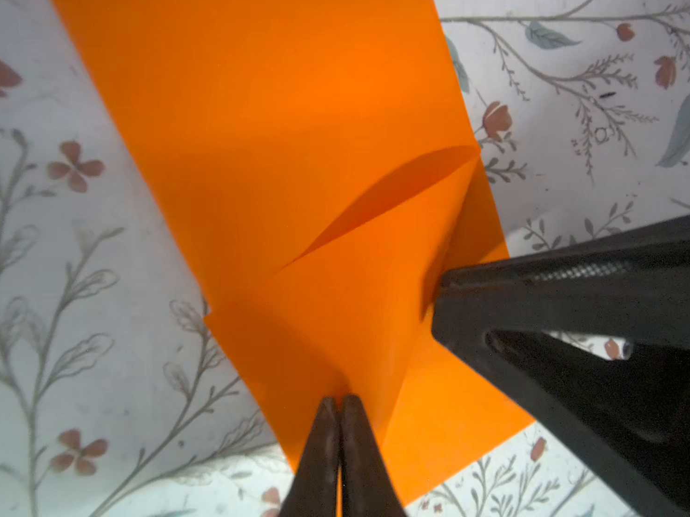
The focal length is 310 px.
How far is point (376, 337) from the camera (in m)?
0.100
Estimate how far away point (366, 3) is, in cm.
9.4
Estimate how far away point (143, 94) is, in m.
0.084
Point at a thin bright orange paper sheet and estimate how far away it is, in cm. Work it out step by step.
Position in the image: (272, 72)
Opposite edges: (181, 250), (465, 113)
Apparent size = sqrt((465 - 181)^2 + (250 - 113)^2) = 315 px
True size ≈ 9.8 cm
Distance from the camera = focal length * true size / apparent size = 310 * 9.8 / 315 = 9.6 cm
